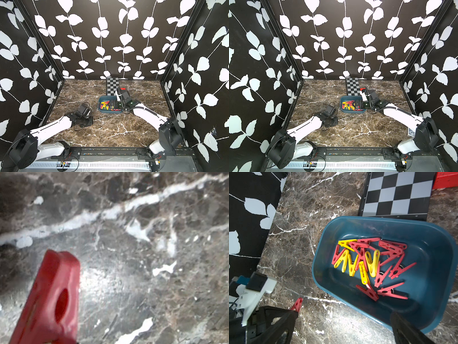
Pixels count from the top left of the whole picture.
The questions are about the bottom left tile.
- Find the distance between pixel column 148, row 336 and the camera.
A: 17.9 cm
B: 3.9 cm
C: 10.7 cm
D: 6.4 cm
- A
- ok so the marble table at pixel column 171, row 237 and pixel column 39, row 321, which one is further away from the camera in this shot
A: the marble table at pixel column 171, row 237
B: pixel column 39, row 321
- A
- Please report the distance between the lens and pixel column 114, row 189.
A: 12.9 cm
B: 33.3 cm
C: 8.0 cm
D: 20.7 cm
- A
- Does the red clothespin at pixel column 39, row 329 appear closer to the camera than pixel column 109, row 313 in this picture?
A: No
B: Yes
- B
- How far would I have to move to get from pixel column 32, row 297 to the red clothespin at pixel column 39, row 329 in a straight line? (Unit: cm)
- 1.0 cm.
- Camera-to-pixel column 26, row 209 range?
A: 10.8 cm
B: 6.7 cm
- A
- Estimate how far from the lens pixel column 130, row 207 is.
A: 6.4 cm
B: 13.8 cm
- B
